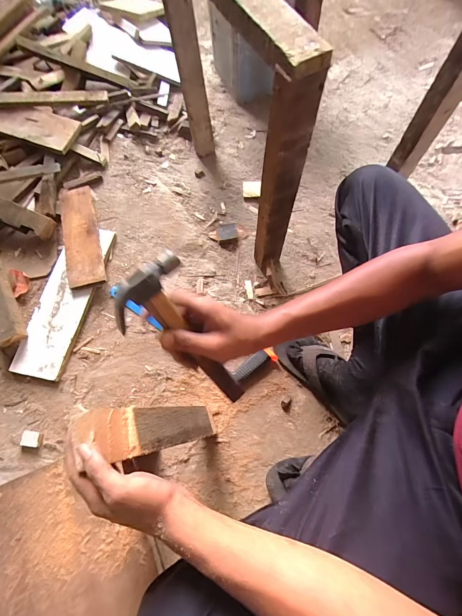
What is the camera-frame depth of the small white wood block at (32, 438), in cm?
66.8
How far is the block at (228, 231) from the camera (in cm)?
89.2
